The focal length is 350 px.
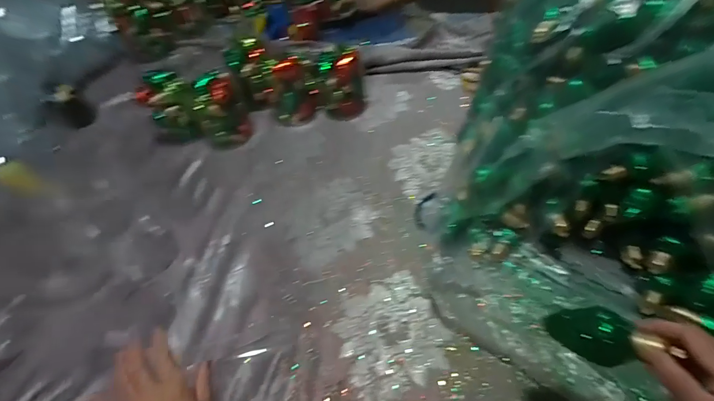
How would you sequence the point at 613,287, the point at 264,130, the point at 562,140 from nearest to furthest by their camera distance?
1. the point at 562,140
2. the point at 613,287
3. the point at 264,130

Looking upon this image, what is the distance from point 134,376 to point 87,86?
0.907 m

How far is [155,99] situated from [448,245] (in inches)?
27.47

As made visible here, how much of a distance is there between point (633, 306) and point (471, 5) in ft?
7.472

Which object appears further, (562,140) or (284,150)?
(284,150)

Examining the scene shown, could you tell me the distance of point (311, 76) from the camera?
0.849 meters

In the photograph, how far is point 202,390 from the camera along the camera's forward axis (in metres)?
0.394

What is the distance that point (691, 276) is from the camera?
1.663ft

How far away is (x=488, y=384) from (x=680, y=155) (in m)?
0.423

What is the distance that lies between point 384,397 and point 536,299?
0.968 ft

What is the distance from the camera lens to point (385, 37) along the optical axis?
3.999 ft

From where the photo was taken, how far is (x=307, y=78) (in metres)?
0.846

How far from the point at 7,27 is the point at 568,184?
135.1cm

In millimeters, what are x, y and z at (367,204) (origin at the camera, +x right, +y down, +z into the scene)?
(23, 8, 738)

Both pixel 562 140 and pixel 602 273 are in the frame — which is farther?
pixel 602 273

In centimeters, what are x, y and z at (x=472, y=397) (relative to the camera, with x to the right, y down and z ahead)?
(17.0, 29.0, 51.6)

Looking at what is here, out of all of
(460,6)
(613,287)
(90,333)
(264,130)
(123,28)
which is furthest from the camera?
(460,6)

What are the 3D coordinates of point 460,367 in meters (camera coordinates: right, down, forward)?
(0.159, 0.258, 0.543)

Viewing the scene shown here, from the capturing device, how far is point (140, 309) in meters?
0.637

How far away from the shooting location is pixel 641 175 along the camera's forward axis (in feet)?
1.789

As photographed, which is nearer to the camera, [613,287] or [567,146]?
[567,146]

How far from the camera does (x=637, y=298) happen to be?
0.549 m

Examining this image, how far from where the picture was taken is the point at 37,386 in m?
0.595
